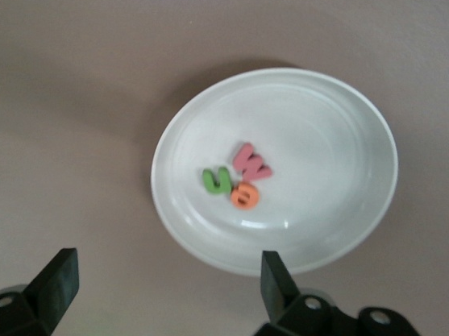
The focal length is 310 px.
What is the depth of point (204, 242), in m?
0.302
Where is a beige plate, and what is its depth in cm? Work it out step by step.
Pixel: (336, 134)
Edge pixels: (151, 179), (397, 164)
Size in pixels = sqrt((397 - 151)^2 + (179 - 164)^2) = 246 px
True size ≈ 19.7 cm
Depth = focal length * true size / size in pixels = 310 * 19.7 / 246 = 24.8 cm
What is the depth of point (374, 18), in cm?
22.0
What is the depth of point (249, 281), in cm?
33.6
